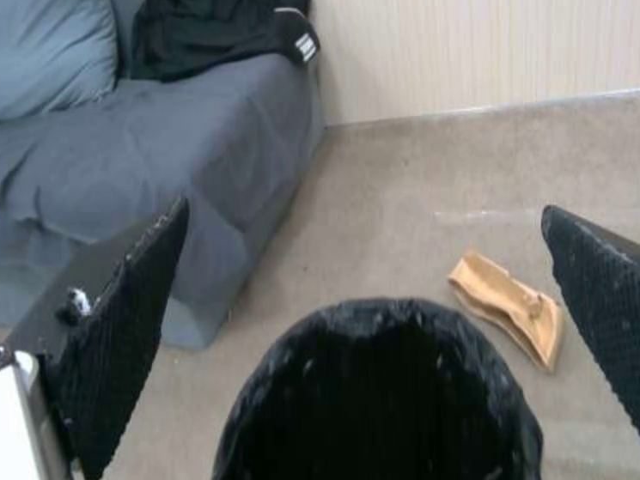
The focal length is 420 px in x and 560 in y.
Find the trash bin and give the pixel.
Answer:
(378, 399)

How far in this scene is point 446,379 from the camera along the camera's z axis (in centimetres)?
37.3

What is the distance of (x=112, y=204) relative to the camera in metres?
0.707

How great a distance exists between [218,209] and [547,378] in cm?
55.5

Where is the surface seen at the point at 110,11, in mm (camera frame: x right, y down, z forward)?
(-623, -511, 1227)

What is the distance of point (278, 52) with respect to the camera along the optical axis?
104.5 centimetres

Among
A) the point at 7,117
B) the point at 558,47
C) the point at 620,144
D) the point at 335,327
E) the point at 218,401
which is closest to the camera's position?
the point at 335,327

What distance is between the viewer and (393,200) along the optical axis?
39.41 inches

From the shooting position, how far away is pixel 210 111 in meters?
0.845

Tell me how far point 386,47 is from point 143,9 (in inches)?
29.17

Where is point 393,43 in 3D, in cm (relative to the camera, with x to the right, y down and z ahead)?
(21.0, -42.1, 118.8)

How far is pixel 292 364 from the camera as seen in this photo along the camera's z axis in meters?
0.408

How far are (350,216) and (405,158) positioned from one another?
0.226 m

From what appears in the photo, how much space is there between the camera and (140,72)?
1.194 metres

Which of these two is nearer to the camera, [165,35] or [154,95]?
[154,95]

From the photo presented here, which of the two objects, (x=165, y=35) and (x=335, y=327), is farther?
(x=165, y=35)

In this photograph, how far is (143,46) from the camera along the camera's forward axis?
4.035 feet

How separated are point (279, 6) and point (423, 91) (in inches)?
17.84
